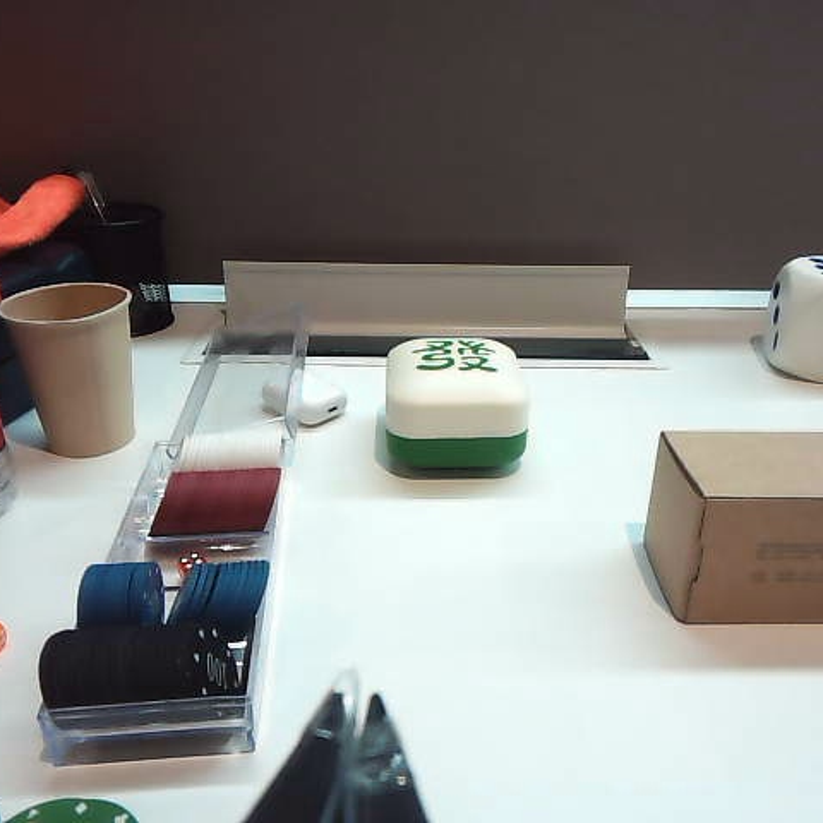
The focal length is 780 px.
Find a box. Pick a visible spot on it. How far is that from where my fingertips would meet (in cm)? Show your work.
Where the fingertips would meet: at (351, 725), depth ≈ 9.5 cm
Box: at (806, 523), depth ≈ 33.7 cm
Ahead = object depth − fingertip depth = 33.7 − 9.5 = 24.2 cm
Right of the fingertips ≈ 17.2 cm
Down from the fingertips ≈ 1.0 cm
Straight-line distance = √(ahead² + right² + down²) = √(24.2² + 17.2² + 1.0²) = 29.7 cm
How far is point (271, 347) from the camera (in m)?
0.657
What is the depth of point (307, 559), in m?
0.397
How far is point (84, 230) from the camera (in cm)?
64.1
